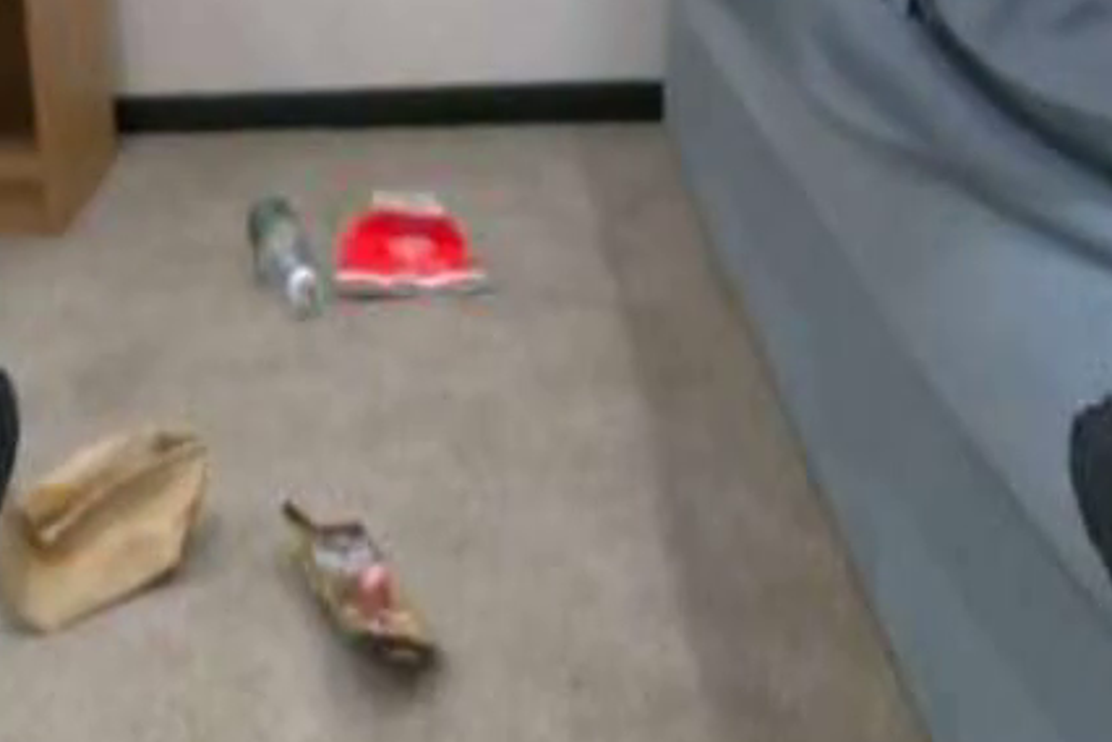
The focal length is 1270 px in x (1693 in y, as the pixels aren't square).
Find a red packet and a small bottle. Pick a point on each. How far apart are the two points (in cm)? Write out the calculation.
Red packet: pixel (400, 246), depth ≈ 141.3 cm
Small bottle: pixel (278, 246), depth ≈ 140.2 cm
Gap across the image ≈ 13.5 cm
Depth gap = 141.3 − 140.2 = 1.1 cm
Total distance = √(gap across the image² + depth gap²) = √(13.5² + 1.1²) = 13.5 cm
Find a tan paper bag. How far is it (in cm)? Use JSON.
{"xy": [95, 534], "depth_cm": 94.9}
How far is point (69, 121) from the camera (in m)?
1.65
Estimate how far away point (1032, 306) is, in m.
0.58
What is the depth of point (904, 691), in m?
0.83
